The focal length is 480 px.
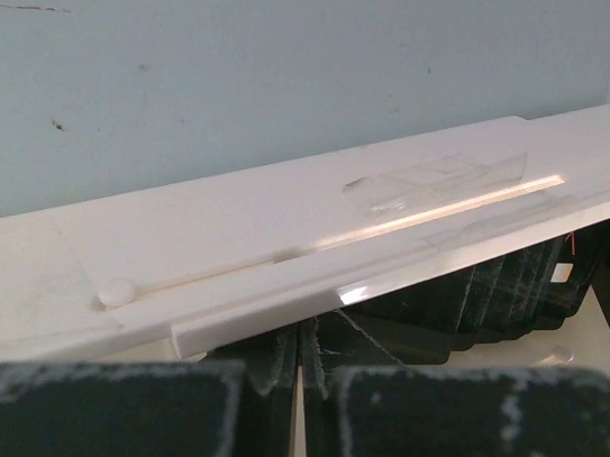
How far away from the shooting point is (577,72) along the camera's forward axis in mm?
179

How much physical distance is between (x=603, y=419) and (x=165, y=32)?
0.373 ft

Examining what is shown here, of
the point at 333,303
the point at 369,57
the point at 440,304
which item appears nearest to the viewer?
the point at 333,303

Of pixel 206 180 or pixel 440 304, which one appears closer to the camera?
pixel 206 180

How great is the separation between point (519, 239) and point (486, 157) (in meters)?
0.040

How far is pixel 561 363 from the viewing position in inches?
7.28

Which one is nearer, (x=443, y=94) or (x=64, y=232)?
(x=64, y=232)

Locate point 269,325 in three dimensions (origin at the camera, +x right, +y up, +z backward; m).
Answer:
(-0.007, -0.018, -0.088)

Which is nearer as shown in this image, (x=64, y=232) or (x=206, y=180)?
(x=64, y=232)

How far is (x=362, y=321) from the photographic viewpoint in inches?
6.07

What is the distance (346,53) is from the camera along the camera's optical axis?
0.135 meters

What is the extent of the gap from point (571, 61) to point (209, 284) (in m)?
0.159

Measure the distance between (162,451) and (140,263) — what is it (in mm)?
72

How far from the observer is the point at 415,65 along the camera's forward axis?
0.147 m

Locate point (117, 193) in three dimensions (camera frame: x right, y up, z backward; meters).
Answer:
(-0.050, 0.009, -0.128)

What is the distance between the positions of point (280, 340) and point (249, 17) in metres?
0.080

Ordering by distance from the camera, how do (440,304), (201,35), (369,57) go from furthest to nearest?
(440,304)
(369,57)
(201,35)

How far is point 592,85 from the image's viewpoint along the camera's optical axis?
186mm

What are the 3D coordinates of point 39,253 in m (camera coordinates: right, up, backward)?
(-0.057, -0.005, -0.104)

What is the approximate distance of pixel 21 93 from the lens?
0.353 feet

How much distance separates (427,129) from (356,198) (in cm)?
5.7

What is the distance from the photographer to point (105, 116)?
0.385 ft

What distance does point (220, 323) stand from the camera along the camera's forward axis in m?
0.084
